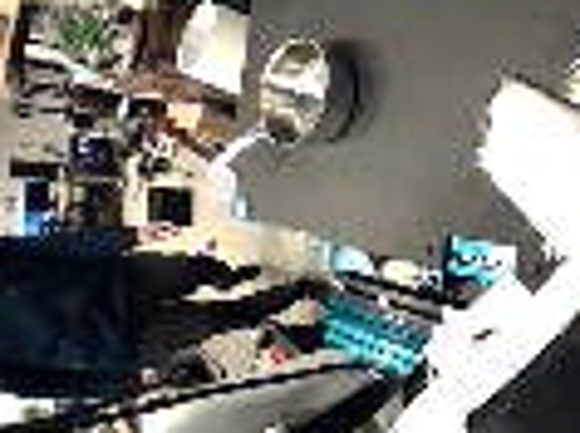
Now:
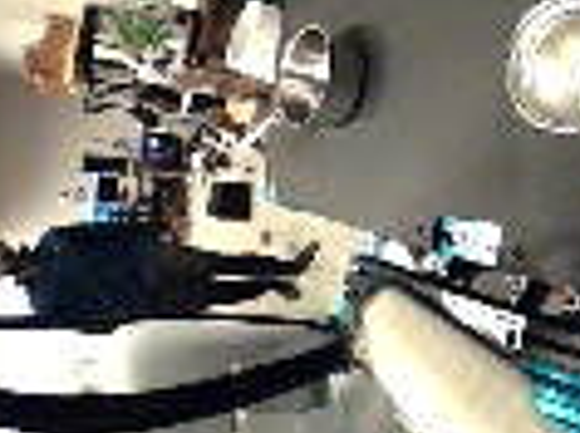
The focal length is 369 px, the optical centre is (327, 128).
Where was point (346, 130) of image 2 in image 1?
[337, 147]
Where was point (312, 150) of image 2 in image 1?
[297, 167]
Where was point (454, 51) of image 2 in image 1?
[458, 73]
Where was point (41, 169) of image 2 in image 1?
out of view
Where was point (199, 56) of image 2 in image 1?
[148, 60]
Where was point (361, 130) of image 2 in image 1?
[354, 148]
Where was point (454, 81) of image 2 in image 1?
[459, 102]
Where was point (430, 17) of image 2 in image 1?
[429, 36]
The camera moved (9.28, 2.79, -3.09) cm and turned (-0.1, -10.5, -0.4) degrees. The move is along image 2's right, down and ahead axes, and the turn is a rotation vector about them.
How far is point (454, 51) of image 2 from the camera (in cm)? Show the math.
In image 1: (458, 73)
Lens distortion: small
Without the rotation = (458, 73) rotated by (0.1, 10.5, 0.4) degrees = (541, 69)
Parallax in x = 541 - 454 = 87 px
Pixels from centre = 541 - 327 = 214 px
Depth = (focal length · move right - pixels from centre · move ahead) / parallax = (369 · 9.28 - 214 · (-3.09)) / 87 = (3424.32 - (-661.26)) / 87 = 4085.58 / 87 = 47.0 cm
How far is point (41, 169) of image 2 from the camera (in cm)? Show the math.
In image 1: out of view, so can't triangulate
Estimated depth ≈ 515.4 cm
